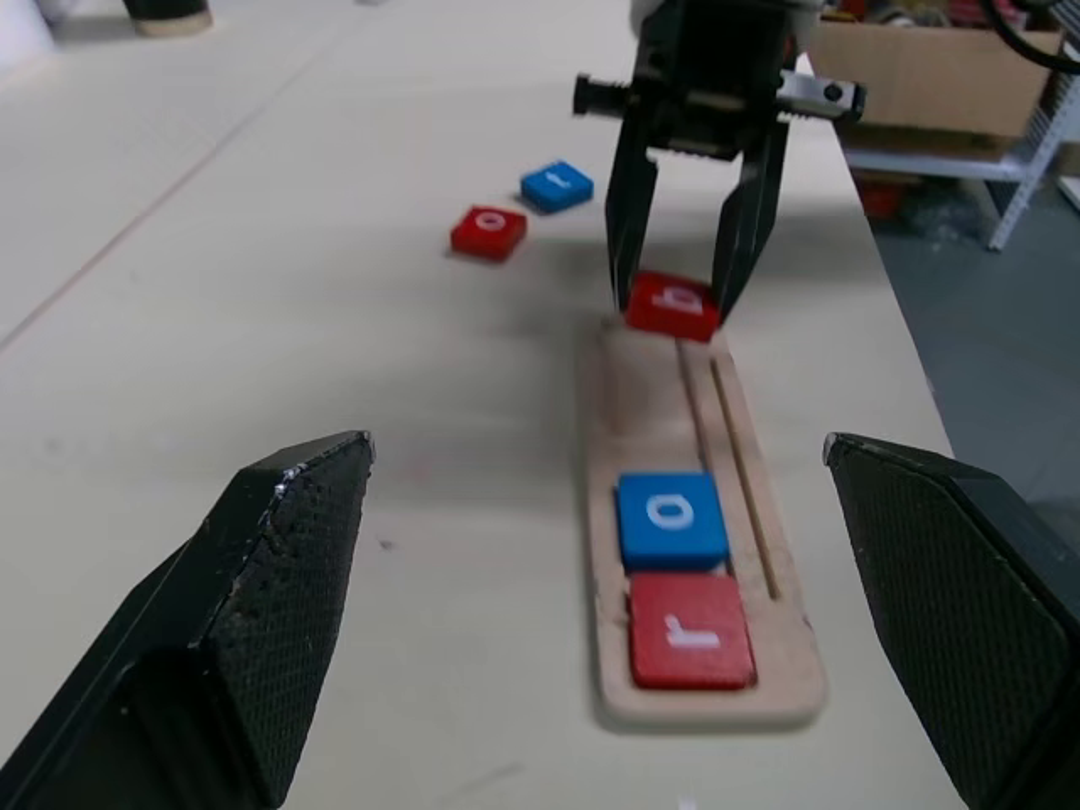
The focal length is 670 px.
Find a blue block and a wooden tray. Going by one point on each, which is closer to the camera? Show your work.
Blue block: at (672, 530), depth ≈ 20.0 cm
Wooden tray: at (662, 397), depth ≈ 24.9 cm
Depths: 20.0 < 24.9
Closer to the camera: blue block
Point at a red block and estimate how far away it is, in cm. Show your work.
Position in the image: (490, 232)
Edge pixels: (458, 225), (520, 240)
Size in the image = √((520 - 458)² + (240 - 225)²) = 64 px
Actual size ≈ 3.2 cm
Depth = focal length × actual size / size in the image = 670 × 3.2 / 64 = 33.5 cm
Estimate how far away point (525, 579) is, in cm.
19.9
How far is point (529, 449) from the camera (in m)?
0.234
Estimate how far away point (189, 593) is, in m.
0.061
